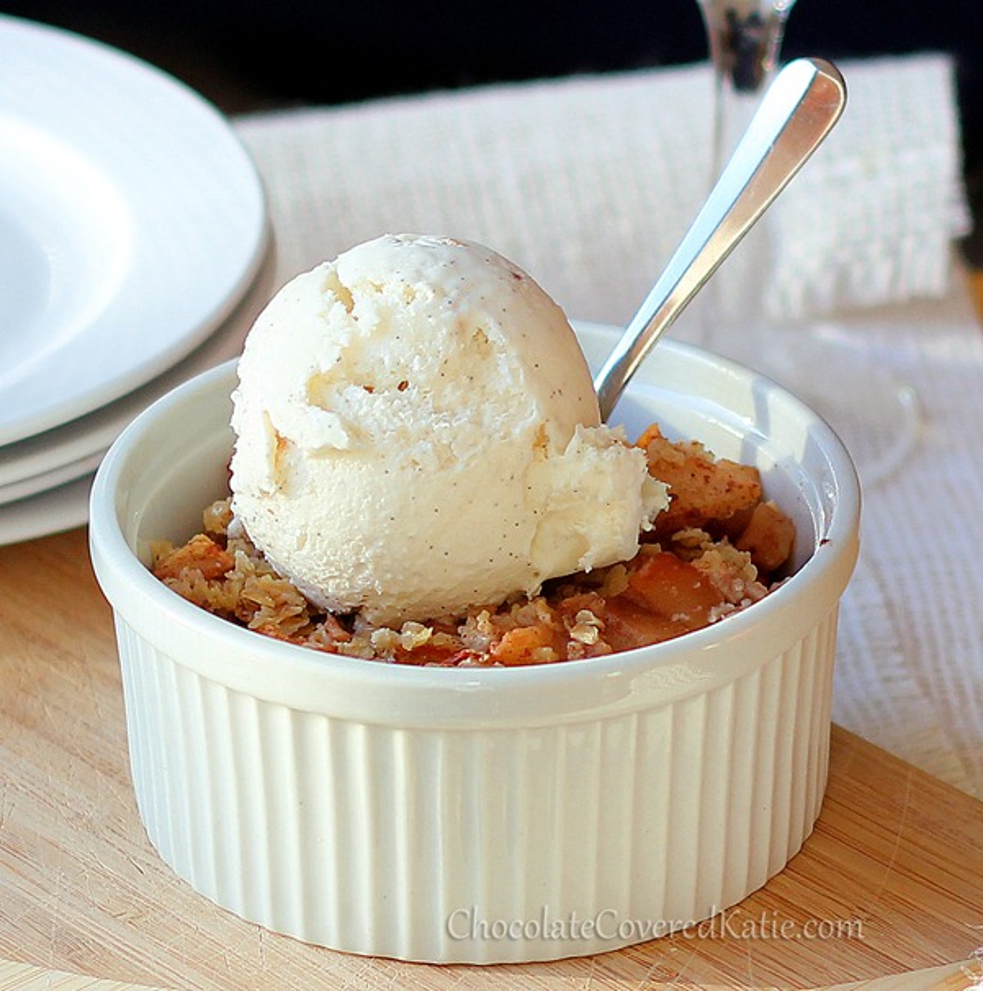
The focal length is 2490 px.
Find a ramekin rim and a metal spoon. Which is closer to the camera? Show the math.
Ramekin rim: pixel (424, 674), depth ≈ 30.0 cm
Metal spoon: pixel (731, 206), depth ≈ 35.0 cm
Depths: 30.0 < 35.0
Closer: ramekin rim
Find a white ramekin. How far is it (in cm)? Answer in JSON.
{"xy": [483, 744], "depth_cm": 30.3}
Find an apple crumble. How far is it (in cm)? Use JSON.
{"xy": [565, 612], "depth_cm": 32.9}
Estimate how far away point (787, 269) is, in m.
0.54
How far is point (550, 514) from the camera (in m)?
0.33
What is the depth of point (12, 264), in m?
0.45
